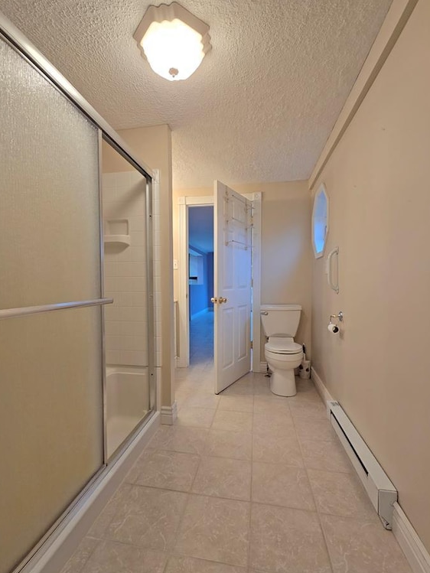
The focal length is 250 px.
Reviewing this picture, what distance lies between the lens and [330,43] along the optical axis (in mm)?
1211

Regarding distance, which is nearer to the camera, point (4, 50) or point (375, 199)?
point (4, 50)

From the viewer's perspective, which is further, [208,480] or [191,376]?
[191,376]

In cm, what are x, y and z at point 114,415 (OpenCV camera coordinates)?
(-71, 90, 167)

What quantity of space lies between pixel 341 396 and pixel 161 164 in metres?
2.09

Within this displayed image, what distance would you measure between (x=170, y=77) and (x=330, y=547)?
212cm

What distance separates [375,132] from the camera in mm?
1289

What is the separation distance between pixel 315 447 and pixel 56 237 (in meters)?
1.84

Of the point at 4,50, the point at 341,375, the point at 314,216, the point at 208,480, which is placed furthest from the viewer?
the point at 314,216

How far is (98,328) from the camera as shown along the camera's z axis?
1.19 metres

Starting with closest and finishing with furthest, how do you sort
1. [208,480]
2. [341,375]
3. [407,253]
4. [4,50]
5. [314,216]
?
1. [4,50]
2. [407,253]
3. [208,480]
4. [341,375]
5. [314,216]

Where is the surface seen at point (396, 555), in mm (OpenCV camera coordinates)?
(669, 1000, 931)

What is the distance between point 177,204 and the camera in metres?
3.01

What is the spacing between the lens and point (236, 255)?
2622mm

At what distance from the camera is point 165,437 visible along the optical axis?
5.35 feet

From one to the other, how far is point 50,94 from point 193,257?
23.1ft

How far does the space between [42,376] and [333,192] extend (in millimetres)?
2177

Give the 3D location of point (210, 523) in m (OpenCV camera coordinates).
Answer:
(-0.02, 1.01, 1.04)

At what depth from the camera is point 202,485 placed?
124 cm

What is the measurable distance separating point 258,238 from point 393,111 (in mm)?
1812

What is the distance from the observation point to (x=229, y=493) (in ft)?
3.93

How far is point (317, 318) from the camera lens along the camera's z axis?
253 cm

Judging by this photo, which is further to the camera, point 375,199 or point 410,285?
point 375,199
